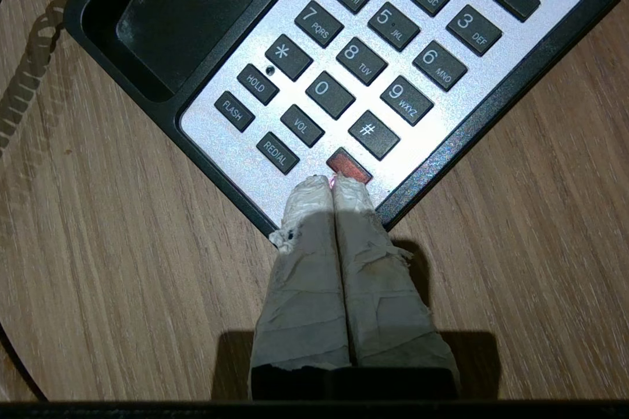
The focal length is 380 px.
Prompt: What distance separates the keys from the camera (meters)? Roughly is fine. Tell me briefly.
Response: Roughly 0.12 m.

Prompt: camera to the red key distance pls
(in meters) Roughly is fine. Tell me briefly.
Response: 0.13 m, roughly.

